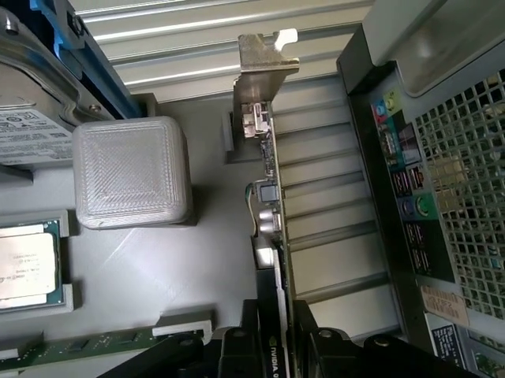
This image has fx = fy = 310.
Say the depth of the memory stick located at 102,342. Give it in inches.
Its depth is about 7.5 inches.

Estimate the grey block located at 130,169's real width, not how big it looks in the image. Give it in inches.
roughly 1.1 inches

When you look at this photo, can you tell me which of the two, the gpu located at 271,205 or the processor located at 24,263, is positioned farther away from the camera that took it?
The farther one is the processor.

